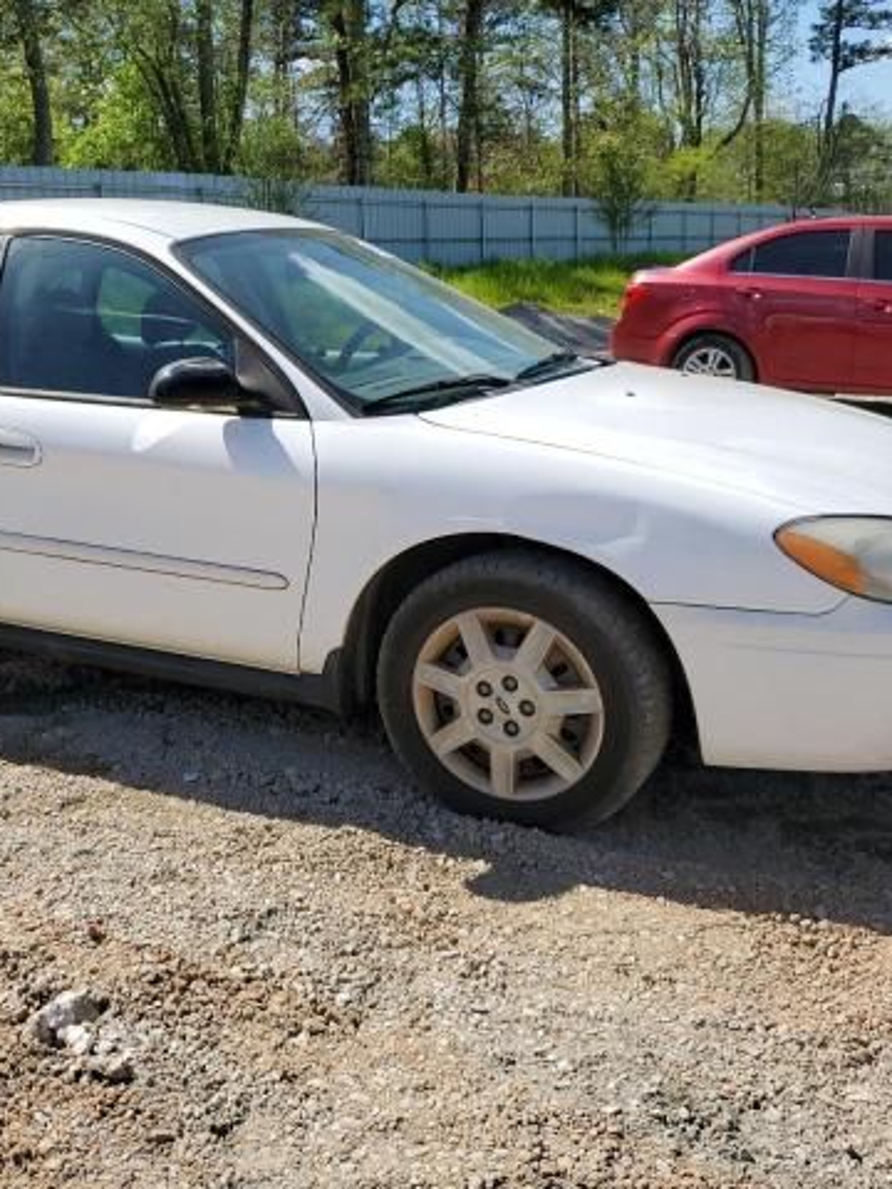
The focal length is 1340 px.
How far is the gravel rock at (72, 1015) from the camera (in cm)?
268.6
